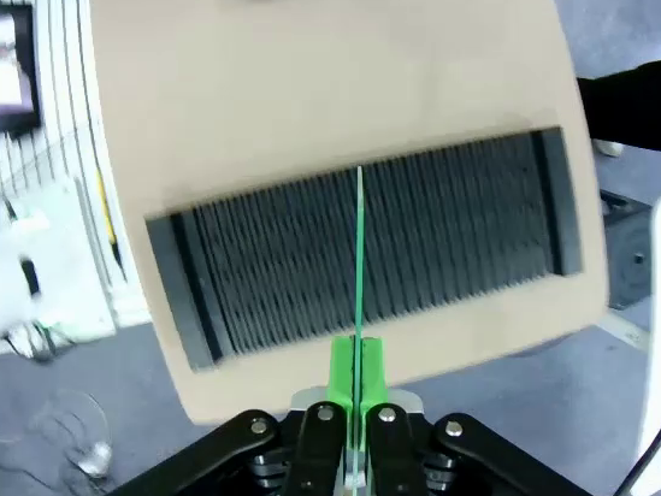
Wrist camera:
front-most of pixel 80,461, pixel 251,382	pixel 251,382
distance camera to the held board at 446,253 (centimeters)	48.0
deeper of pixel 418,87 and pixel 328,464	pixel 418,87
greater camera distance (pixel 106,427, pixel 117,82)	pixel 106,427
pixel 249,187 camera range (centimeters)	47.9
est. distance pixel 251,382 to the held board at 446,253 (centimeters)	28.3
